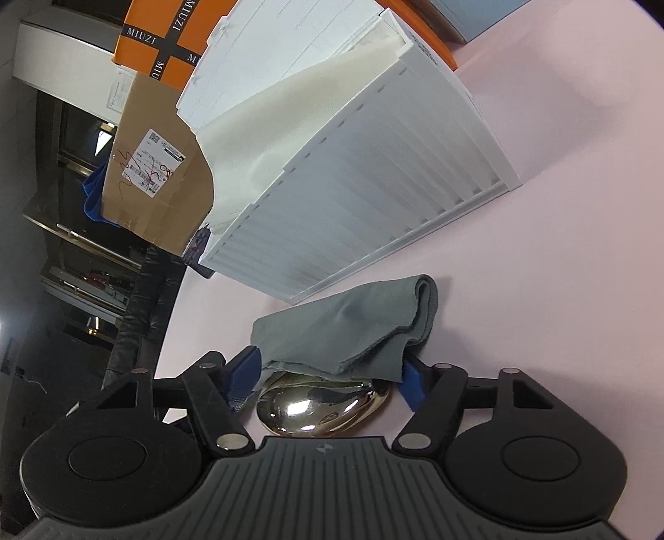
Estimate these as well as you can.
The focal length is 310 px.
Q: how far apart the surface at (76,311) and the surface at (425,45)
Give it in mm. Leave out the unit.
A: 5096
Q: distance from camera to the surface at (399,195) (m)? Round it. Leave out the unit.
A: 0.16
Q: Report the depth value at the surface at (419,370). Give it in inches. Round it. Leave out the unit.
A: 4
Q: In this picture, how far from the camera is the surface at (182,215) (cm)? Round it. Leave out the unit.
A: 53
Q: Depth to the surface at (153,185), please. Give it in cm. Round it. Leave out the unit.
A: 46
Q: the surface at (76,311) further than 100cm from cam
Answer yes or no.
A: Yes.
